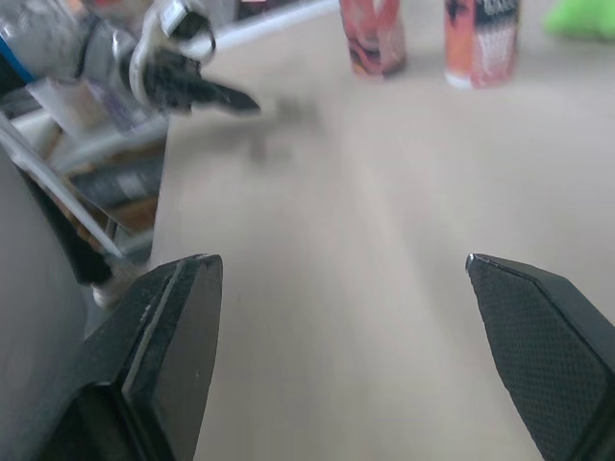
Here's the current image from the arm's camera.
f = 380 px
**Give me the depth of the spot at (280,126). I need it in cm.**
39.5

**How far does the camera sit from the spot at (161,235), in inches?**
12.3

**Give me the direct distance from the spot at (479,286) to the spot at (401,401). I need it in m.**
0.097

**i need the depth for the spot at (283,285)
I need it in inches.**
9.3

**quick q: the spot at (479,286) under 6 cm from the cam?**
no

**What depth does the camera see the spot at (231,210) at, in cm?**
31.1

